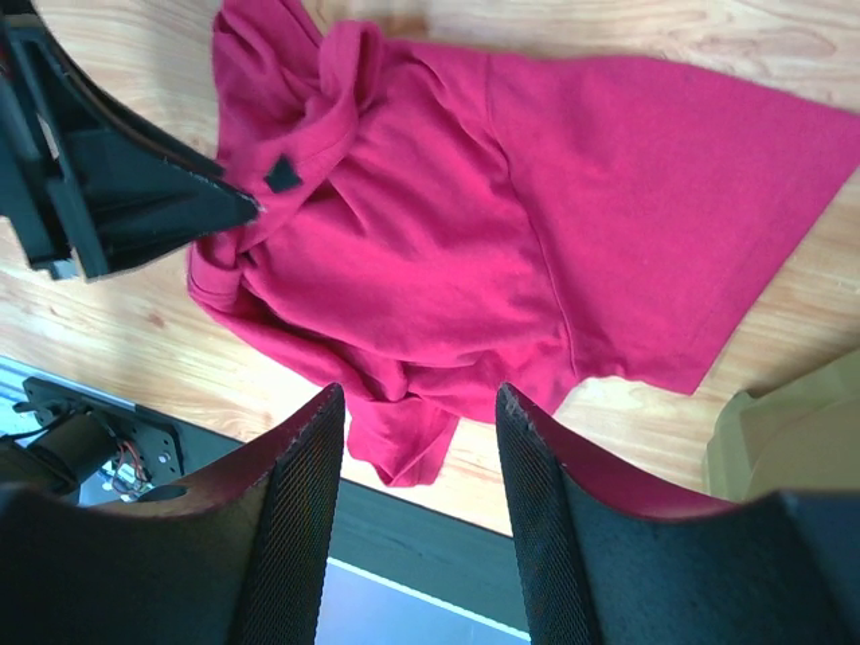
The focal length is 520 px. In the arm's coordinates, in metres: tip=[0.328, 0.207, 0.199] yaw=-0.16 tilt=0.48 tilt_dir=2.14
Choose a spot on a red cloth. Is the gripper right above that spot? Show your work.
Red cloth: at (539, 225)
Spot straight below the gripper: (524, 214)
Error right in the image: about 0.008 m
Error up in the image: about -0.006 m
Image right, in the arm's axes = (cos(yaw), sin(yaw)) = (cos(-0.16), sin(-0.16)) = (0.987, -0.159)
Image up, in the arm's axes = (-sin(yaw), cos(yaw)) = (0.159, 0.987)
Move = error right * image right + error up * image up = 0.008 * (0.987, -0.159) + (-0.006) * (0.159, 0.987) = (0.007, -0.007) m
Target = tip + move = (0.328, 0.207) + (0.007, -0.007) = (0.335, 0.200) m
Distance to move = sqrt(0.007^2 + (-0.007)^2) = 0.010 m
Lined up (within 0.02 m)? 0.010 < 0.02, so yes
